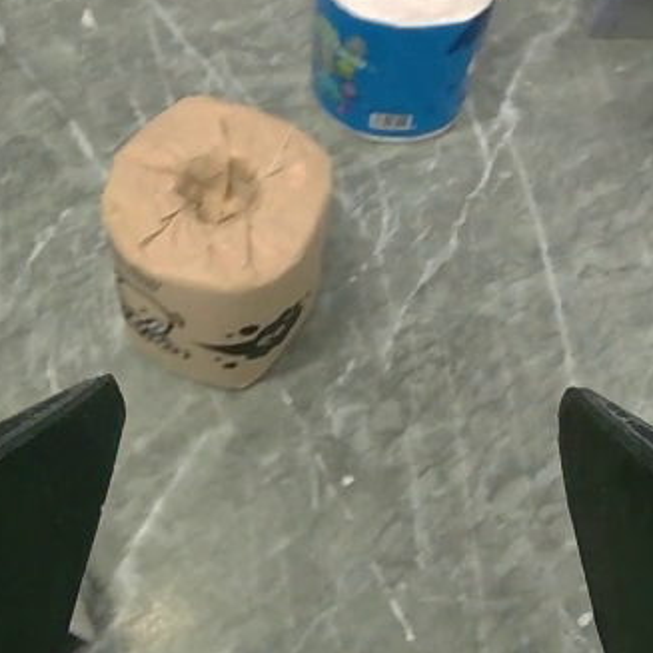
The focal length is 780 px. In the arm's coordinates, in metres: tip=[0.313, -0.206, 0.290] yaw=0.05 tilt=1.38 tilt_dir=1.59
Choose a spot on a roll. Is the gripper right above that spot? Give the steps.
Roll: at (216, 196)
Spot straight below the gripper: (277, 604)
Offset right in the image ≈ -0.044 m
Offset up in the image ≈ 0.160 m
Image right, in the arm's axes = (cos(yaw), sin(yaw)) = (cos(0.05), sin(0.05)) = (0.999, 0.050)
Image up, in the arm's axes = (-sin(yaw), cos(yaw)) = (-0.050, 0.999)
Move = offset right × image right + offset up × image up = -0.044 × (0.999, 0.050) + 0.160 × (-0.050, 0.999) = (-0.052, 0.158) m
New position = tip + move = (0.313, -0.206) + (-0.052, 0.158) = (0.261, -0.048) m
Length of the move = √((-0.052)² + 0.158²) = 0.166 m
Lined up (within 0.02 m)? 0.166 ≥ 0.02, so no
